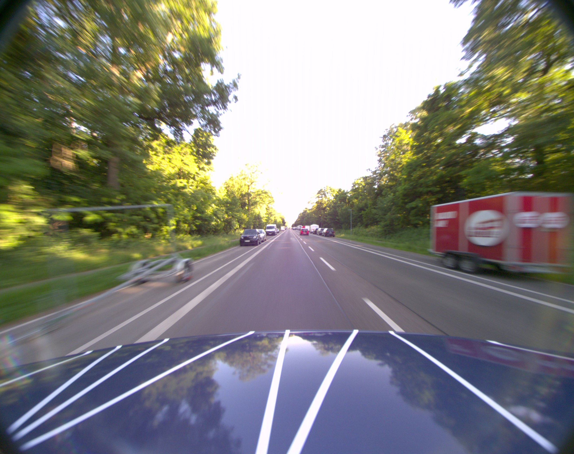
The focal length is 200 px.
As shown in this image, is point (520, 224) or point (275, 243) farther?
point (275, 243)

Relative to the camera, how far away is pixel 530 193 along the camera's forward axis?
1520 cm

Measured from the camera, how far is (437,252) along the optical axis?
8.47 metres

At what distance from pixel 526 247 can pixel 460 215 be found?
2062mm

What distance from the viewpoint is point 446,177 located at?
19531mm

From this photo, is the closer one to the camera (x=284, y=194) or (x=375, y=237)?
(x=375, y=237)

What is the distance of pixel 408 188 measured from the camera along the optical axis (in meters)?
22.4

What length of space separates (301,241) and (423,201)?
46.8 feet

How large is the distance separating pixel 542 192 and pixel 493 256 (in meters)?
15.0

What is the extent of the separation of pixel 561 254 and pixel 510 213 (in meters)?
1.74

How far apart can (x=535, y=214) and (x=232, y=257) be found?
12.2 m

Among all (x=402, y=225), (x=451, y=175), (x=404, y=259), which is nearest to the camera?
(x=404, y=259)

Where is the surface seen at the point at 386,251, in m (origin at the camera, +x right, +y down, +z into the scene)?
(7.14, 1.61, 14.66)

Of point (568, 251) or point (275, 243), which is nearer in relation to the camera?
point (568, 251)

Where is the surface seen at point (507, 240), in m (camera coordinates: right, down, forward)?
(6.34, 0.32, 5.81)

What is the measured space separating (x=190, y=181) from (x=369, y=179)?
114 ft

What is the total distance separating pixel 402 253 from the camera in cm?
1375

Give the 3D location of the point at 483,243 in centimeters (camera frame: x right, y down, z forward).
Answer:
(633, 46, 652)

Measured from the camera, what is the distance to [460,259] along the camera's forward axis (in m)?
7.09

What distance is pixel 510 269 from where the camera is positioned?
5.71m

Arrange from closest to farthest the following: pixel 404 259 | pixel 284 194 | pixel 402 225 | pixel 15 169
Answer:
pixel 15 169
pixel 404 259
pixel 402 225
pixel 284 194

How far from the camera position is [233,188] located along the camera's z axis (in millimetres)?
53360

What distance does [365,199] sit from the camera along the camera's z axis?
4635 centimetres
